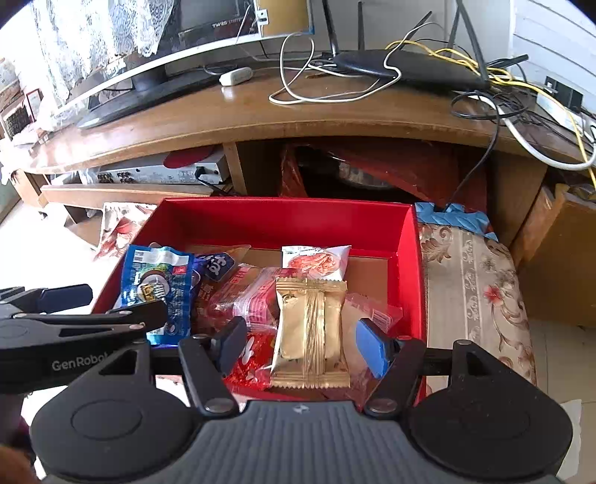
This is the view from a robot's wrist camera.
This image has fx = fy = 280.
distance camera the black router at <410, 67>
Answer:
~29.5 cm
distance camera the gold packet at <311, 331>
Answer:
~17.6 cm
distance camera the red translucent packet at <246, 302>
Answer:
~20.8 cm
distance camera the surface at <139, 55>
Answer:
~38.8 cm
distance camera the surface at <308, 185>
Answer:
~39.7 cm
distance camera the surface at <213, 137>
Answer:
~27.4 cm
